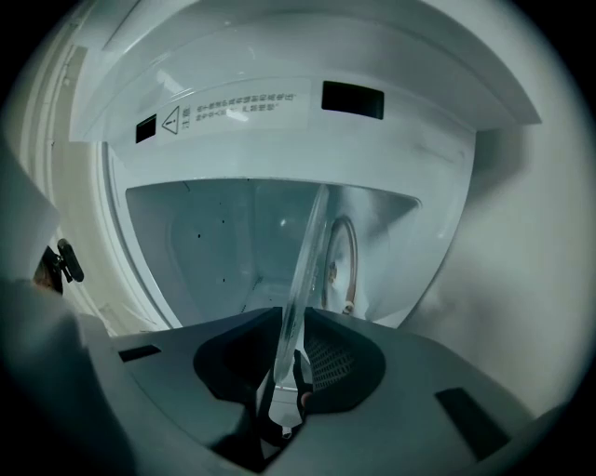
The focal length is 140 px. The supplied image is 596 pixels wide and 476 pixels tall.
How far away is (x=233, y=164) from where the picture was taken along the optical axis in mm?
48

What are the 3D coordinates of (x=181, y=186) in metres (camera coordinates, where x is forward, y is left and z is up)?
(0.114, 0.118, 0.054)

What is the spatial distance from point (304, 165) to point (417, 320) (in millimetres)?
150

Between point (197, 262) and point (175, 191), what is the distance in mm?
88

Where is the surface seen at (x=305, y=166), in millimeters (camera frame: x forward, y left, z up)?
(46, -3, 25)

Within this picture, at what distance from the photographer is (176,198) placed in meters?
0.111

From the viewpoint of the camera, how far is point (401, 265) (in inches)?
2.84

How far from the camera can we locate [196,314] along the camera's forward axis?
14.1 centimetres

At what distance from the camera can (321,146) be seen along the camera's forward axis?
0.138 feet

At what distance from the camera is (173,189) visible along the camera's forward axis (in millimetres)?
105

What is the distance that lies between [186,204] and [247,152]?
0.131 meters

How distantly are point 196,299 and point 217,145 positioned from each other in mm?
175

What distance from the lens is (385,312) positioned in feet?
0.296

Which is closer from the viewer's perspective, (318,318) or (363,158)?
(363,158)

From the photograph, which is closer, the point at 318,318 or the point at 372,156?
the point at 372,156

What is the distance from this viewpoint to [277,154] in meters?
0.045

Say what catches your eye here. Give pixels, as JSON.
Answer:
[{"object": "cavity floor", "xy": [341, 265]}]

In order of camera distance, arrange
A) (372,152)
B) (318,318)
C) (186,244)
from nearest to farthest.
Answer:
(372,152), (318,318), (186,244)
